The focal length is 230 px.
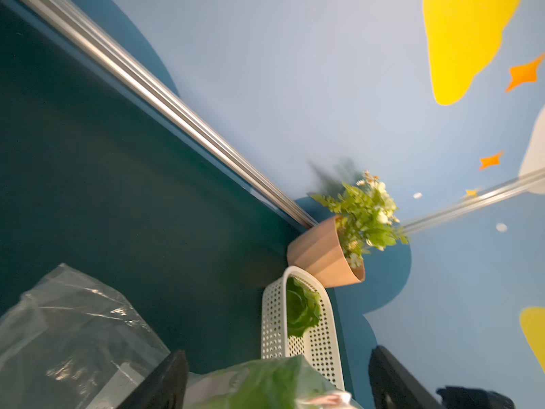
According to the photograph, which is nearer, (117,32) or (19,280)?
(19,280)

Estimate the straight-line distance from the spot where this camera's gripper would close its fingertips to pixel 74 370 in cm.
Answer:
29.3

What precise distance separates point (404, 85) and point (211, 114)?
39.0 centimetres

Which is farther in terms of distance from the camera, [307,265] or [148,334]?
[307,265]

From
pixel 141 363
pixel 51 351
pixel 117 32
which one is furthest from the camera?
pixel 117 32

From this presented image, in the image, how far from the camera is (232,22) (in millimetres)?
372

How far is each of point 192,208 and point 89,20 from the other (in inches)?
11.47

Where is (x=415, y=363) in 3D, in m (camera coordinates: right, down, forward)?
(0.452, 0.468, 0.675)

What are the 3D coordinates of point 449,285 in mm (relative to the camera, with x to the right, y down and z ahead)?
(571, 245, 705)

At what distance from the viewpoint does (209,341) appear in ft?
1.254

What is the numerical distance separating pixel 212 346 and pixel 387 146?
56.2 cm

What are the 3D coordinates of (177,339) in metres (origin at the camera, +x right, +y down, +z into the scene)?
(-0.146, 0.194, 0.343)

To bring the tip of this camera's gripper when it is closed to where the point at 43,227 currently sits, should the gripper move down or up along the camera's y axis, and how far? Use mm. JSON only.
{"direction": "up", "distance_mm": 31}

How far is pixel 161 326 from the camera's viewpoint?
0.333 meters

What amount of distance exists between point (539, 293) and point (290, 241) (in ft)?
2.280

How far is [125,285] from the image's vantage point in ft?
1.048

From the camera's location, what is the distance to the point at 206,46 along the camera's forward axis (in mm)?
396

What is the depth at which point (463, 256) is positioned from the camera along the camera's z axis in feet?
2.339

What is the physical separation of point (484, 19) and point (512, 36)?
0.072m

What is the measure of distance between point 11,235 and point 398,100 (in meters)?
0.634

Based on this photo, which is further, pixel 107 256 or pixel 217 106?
pixel 217 106

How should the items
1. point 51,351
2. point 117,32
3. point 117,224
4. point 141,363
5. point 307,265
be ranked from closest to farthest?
point 51,351 < point 141,363 < point 117,224 < point 117,32 < point 307,265

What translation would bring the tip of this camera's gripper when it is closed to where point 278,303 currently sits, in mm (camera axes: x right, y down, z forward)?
(10, 137, 373)

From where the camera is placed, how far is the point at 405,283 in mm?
777

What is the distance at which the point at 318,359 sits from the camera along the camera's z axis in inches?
21.92

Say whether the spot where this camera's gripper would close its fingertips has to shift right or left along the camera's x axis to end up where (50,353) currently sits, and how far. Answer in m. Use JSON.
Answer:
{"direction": "left", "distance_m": 0.238}

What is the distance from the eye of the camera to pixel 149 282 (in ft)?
1.130
